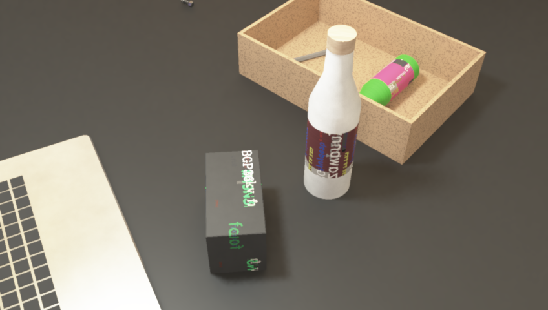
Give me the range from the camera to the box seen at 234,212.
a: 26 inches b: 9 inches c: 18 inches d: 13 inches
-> a
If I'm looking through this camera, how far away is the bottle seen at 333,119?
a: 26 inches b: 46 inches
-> a
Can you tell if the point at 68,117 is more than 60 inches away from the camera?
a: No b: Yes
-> a
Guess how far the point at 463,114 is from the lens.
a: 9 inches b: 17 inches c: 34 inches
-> c
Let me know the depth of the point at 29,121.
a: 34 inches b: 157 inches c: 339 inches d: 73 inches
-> a
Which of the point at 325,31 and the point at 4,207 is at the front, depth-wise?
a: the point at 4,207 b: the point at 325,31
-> a
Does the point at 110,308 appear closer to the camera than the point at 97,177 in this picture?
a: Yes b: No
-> a
